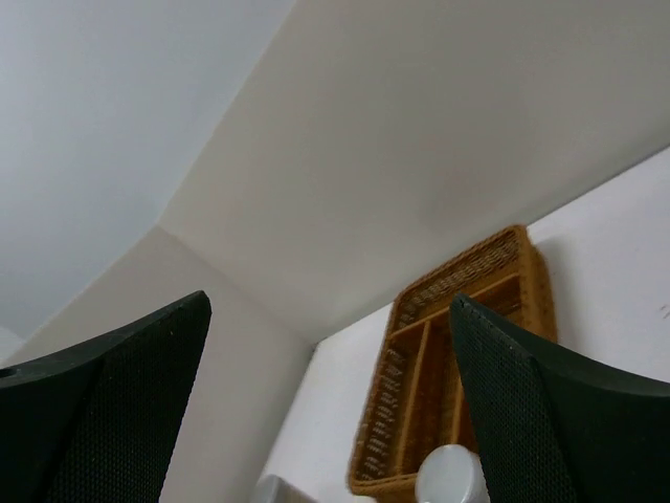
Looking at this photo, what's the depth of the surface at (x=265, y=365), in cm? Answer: Maybe 107.7 cm.
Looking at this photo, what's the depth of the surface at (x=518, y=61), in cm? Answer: Maybe 61.5 cm.
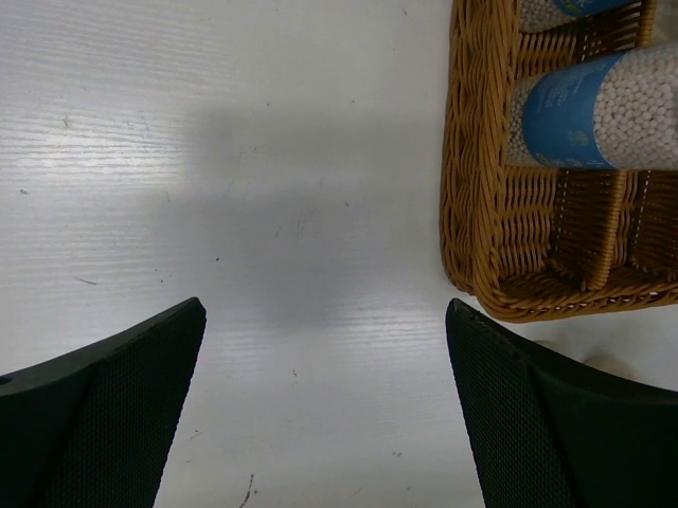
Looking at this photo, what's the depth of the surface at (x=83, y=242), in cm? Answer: Maybe 23.7 cm.
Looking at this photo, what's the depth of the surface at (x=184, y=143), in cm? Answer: Maybe 24.1 cm.
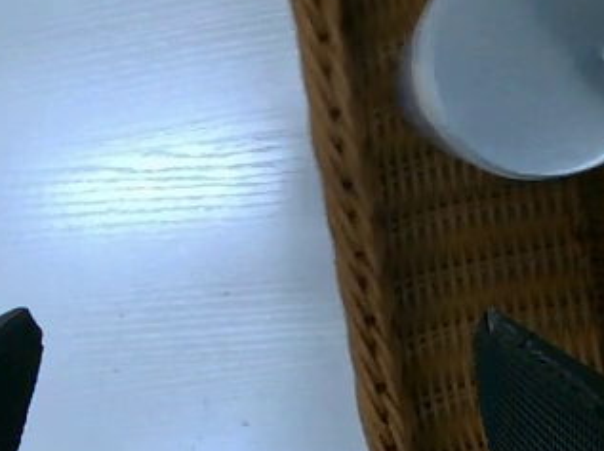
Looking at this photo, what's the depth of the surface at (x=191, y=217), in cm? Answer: Maybe 35.2 cm.
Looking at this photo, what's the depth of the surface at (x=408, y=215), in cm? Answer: Maybe 33.5 cm.
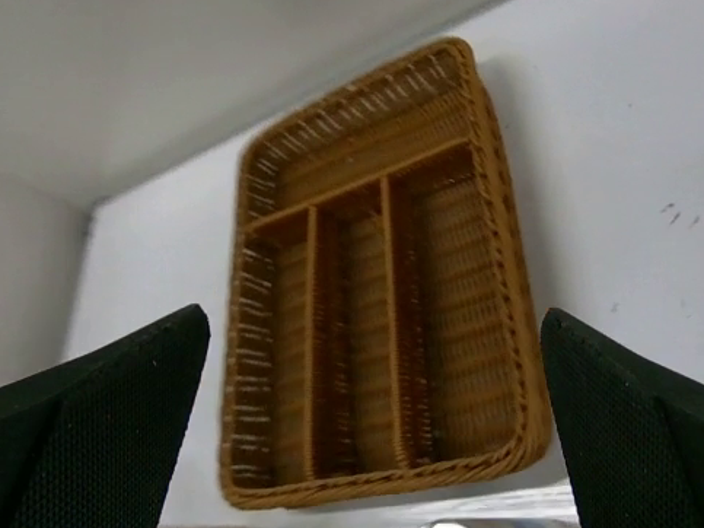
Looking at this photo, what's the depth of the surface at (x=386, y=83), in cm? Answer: Maybe 58.2 cm.
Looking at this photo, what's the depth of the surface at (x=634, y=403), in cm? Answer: Maybe 8.8 cm.
